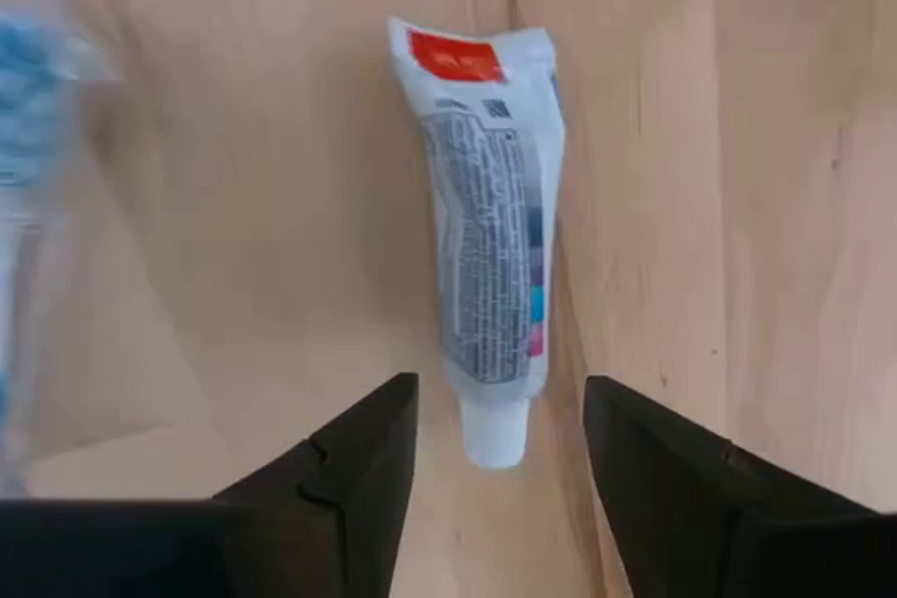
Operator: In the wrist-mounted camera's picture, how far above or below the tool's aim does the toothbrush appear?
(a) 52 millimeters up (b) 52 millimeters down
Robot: a
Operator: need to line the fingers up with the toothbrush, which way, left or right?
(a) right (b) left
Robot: b
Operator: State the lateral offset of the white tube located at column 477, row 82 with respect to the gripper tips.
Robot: 7 millimeters left
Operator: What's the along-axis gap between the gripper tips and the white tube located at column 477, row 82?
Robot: 19 millimeters
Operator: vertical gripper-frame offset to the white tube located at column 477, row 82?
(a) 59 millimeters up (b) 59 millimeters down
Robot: a
